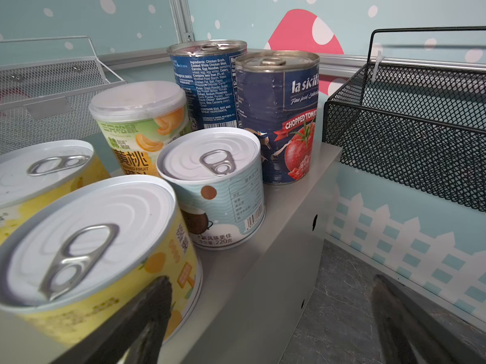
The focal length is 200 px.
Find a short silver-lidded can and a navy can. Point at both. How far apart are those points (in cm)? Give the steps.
Short silver-lidded can: pixel (209, 163), depth ≈ 14.3 cm
Navy can: pixel (276, 75), depth ≈ 15.4 cm
Offset across the image ≈ 7.9 cm
Depth offset = 15.4 − 14.3 = 1.1 cm
Straight-line distance = √(offset across the image² + depth offset²) = √(7.9² + 1.1²) = 8.0 cm
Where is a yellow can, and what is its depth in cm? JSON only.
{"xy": [33, 175], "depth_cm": 13.6}
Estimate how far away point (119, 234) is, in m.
0.097
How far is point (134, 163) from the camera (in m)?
0.177
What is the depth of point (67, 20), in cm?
42.5
